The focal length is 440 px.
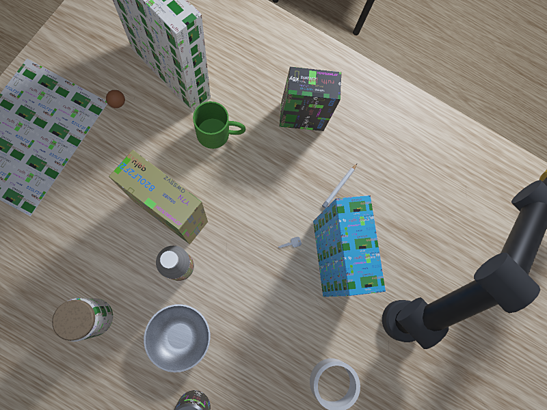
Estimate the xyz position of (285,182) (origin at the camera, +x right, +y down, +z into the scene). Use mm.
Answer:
(27, -51, 983)

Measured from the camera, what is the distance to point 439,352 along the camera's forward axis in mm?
934

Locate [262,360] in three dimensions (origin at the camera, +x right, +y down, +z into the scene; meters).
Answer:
(-0.023, 0.317, 0.899)

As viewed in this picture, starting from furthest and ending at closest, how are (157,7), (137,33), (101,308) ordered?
(137,33) → (101,308) → (157,7)

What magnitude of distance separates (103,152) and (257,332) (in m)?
0.509

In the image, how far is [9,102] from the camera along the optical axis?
3.163 ft

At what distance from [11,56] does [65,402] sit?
148.6cm

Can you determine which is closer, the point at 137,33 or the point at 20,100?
the point at 137,33

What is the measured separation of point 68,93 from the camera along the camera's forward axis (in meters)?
0.981

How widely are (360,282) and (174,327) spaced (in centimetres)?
40.1

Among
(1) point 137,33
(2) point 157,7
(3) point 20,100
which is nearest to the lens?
(2) point 157,7

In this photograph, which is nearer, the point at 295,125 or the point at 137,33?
the point at 137,33

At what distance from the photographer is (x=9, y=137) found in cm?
94.8

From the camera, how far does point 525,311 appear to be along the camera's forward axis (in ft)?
3.181

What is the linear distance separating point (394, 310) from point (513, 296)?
27.6 centimetres

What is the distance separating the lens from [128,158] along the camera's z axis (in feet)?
2.489

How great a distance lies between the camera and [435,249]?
3.219ft

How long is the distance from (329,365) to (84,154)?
677 mm

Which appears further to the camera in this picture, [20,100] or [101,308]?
[20,100]

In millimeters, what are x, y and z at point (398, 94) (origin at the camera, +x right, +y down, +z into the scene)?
(299, -264, 1054)

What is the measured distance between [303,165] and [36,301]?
2.041ft

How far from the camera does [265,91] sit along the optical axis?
1025 mm

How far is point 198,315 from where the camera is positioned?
0.879 meters
